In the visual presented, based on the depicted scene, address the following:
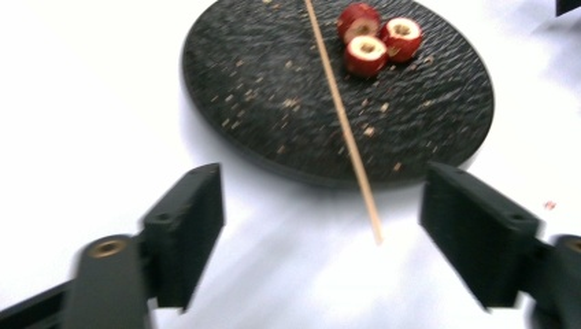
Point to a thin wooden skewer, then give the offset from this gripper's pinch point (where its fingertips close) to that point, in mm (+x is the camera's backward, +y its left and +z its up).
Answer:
[341, 117], offset (-72, -22, 37)

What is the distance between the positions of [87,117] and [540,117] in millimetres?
316

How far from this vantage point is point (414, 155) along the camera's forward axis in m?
0.169

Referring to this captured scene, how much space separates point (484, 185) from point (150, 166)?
16.0cm

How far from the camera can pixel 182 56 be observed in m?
0.185

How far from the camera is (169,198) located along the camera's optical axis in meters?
0.075

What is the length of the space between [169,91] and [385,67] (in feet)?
0.511

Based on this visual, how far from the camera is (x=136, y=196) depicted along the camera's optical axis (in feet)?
0.522

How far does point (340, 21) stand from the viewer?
22.0 cm

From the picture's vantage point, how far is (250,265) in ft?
0.476

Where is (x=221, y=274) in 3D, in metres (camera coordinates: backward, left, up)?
(-0.142, 0.033, -0.053)

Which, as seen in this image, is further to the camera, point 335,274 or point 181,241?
point 335,274

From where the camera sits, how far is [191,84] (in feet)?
0.572

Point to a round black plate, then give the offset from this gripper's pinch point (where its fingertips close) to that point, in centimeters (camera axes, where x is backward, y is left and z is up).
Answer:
(274, 108), offset (-7.1, 1.9, 4.2)

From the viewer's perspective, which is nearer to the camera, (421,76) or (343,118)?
(343,118)

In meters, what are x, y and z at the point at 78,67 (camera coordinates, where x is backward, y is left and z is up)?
(-0.207, 0.149, 0.068)

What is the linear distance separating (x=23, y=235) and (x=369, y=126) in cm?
19.2

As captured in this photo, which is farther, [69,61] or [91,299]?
[69,61]

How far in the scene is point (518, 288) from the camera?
0.235ft
